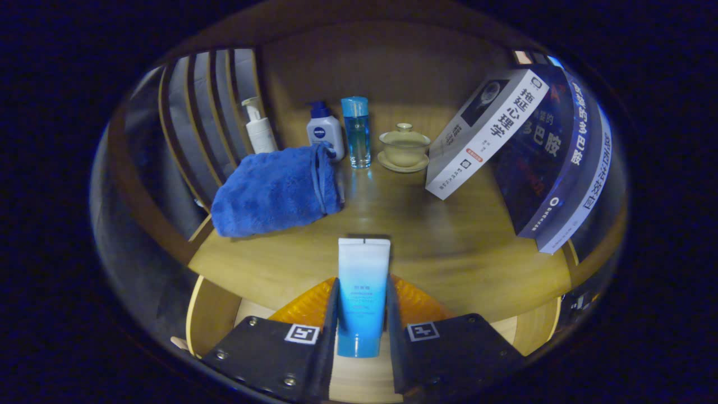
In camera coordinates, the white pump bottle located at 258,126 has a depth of 252 millimetres.
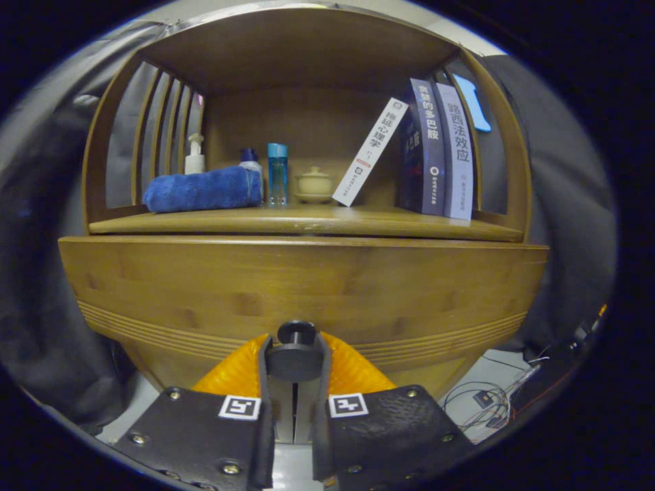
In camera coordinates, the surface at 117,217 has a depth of 201 millimetres.
